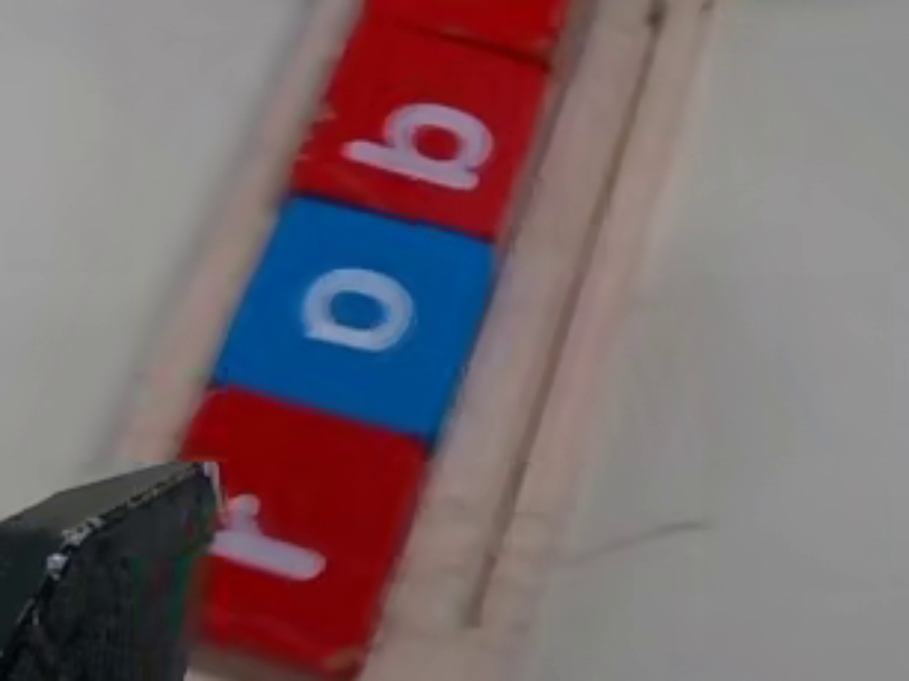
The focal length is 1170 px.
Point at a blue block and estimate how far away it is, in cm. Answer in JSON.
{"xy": [365, 309], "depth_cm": 15.8}
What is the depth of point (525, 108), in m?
0.172
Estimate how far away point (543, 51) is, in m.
0.175
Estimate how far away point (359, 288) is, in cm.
15.9
